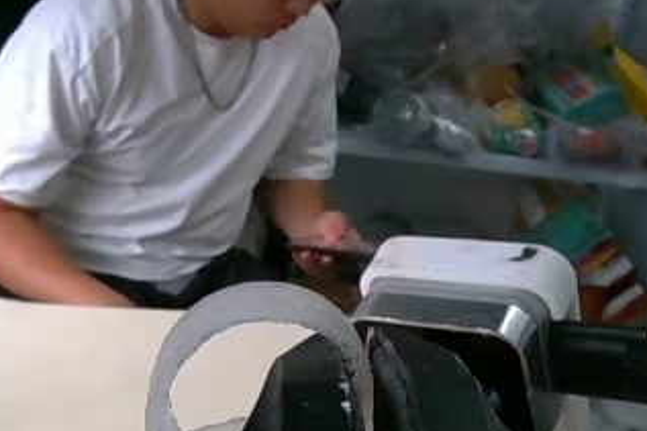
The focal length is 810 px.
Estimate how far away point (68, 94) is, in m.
0.874
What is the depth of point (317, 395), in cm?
7.9
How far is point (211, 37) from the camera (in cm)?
91.3
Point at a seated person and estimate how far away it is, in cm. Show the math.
Location: (162, 109)
Edges: (5, 46), (338, 62)
Size in pixels = √((338 − 5)² + (62 − 46)²) = 333 px
Actual size ≈ 39.8 cm
Distance = focal length × actual size / size in pixels = 810 × 39.8 / 333 = 96.8 cm
